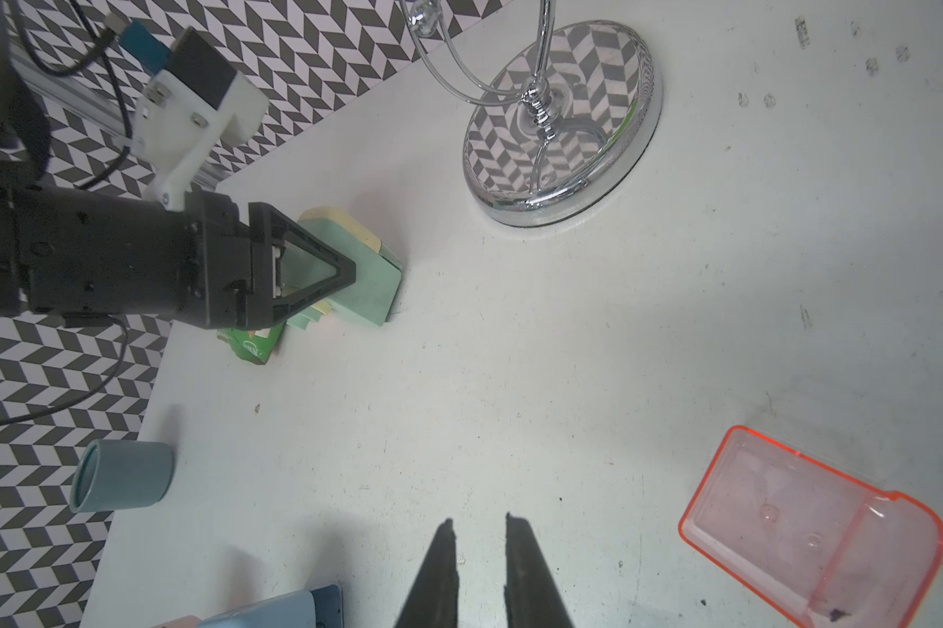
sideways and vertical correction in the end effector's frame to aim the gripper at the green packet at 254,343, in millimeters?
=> You'd move 210 millimeters left and 92 millimeters down.
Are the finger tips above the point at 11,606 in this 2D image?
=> Yes.
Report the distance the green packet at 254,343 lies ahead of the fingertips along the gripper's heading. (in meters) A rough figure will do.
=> 0.26 meters ahead.
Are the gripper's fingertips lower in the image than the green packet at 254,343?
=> Yes.
